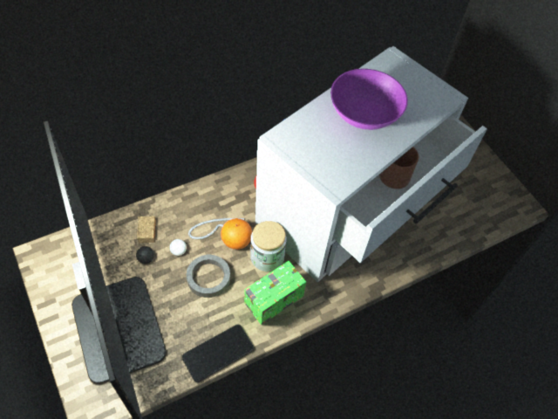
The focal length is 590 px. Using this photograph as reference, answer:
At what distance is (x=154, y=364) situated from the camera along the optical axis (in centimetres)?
128.6

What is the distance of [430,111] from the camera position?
129.1cm

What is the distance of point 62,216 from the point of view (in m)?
2.32

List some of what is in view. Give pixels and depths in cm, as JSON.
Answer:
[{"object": "box", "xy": [146, 230], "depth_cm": 144.4}, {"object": "bowl", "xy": [369, 99], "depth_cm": 129.4}, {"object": "phone", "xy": [217, 353], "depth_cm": 130.0}]

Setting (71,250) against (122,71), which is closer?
(71,250)

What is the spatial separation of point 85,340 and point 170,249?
28.0 cm

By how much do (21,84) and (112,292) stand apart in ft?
5.64

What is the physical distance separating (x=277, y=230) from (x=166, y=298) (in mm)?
306

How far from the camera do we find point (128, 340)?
1.30m

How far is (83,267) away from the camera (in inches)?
37.39

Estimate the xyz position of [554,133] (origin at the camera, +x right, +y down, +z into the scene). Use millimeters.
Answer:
(680, -187, 1444)

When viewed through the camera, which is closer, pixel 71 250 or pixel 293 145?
pixel 293 145

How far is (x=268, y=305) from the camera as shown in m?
1.29

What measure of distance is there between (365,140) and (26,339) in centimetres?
145.3

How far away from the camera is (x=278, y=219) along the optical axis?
1.38 metres

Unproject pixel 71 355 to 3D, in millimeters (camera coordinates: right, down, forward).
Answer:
(-454, 319, 1289)

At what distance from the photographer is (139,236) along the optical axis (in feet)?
4.70
